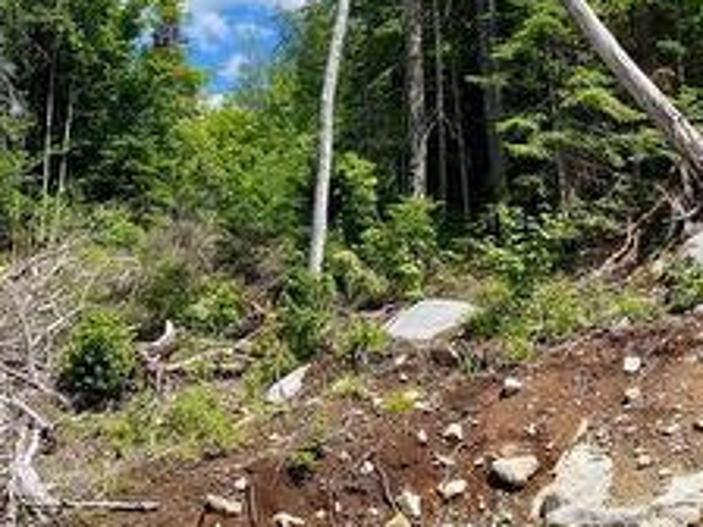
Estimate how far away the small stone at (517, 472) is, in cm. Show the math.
Edges: (489, 469), (539, 468)
Real size ≈ 29.6 cm
Size in pixels = √((539 - 489)² + (469 - 468)²) = 50 px
Focal length ≈ 990 px
Depth = focal length · real size / size in pixels = 990 · 29.6 / 50 = 586.1 cm
